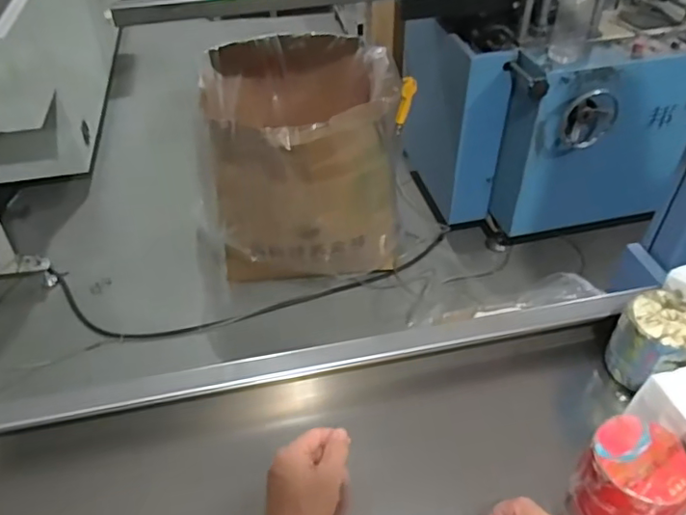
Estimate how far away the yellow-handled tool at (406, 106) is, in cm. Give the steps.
Edge pixels: (409, 76), (400, 130)
Physical size across the line of sight ≈ 17.0 cm
Size in pixels = sqrt((409 - 400)^2 + (130 - 76)^2) = 55 px
Focal length ≈ 560 px
Depth = focal length * physical size / size in pixels = 560 * 17.0 / 55 = 173.1 cm
